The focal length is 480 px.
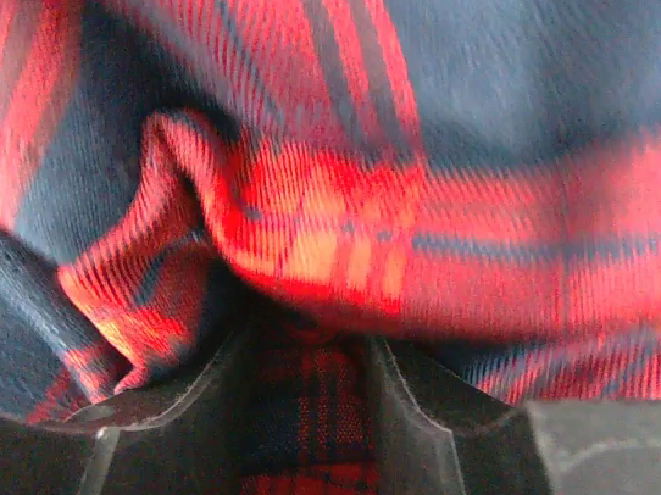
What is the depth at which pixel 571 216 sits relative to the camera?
0.090 metres

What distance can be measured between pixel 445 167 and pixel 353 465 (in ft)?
0.259

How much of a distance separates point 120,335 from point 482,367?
75 millimetres

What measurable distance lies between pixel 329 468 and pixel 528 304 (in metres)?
0.066

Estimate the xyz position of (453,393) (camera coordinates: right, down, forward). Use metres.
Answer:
(0.021, 0.025, 0.083)

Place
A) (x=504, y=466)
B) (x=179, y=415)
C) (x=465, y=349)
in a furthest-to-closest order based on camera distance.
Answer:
(x=465, y=349) → (x=179, y=415) → (x=504, y=466)

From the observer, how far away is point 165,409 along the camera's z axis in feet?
0.246

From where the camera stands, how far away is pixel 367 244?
3.58 inches

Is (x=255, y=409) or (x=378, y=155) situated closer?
(x=378, y=155)

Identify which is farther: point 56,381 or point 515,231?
point 56,381

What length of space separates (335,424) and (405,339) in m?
0.034

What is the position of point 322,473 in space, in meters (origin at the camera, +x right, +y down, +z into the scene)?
(-0.002, 0.057, 0.119)

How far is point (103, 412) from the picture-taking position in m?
0.072

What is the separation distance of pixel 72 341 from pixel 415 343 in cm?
7.3

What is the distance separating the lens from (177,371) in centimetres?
9.5

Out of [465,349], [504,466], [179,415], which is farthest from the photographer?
[465,349]

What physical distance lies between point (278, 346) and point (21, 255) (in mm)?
63

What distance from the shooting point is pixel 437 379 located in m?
0.089

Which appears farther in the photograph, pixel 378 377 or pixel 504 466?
pixel 378 377

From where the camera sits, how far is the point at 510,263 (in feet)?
0.299

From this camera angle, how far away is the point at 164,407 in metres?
0.076

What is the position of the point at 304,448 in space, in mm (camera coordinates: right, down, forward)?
(-7, 51, 119)

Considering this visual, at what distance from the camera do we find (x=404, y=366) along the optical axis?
0.097 m
